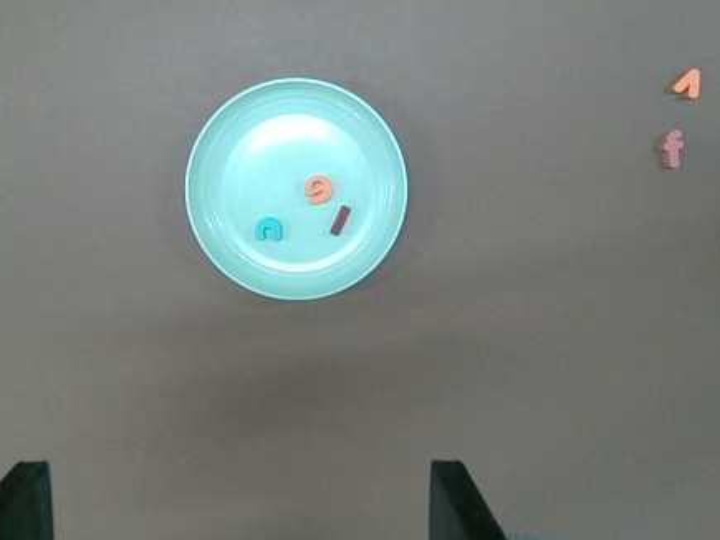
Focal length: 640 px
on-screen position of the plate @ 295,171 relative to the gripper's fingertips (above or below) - Above
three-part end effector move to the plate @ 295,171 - Right 2 centimeters, up 8 centimeters and forward 43 centimeters
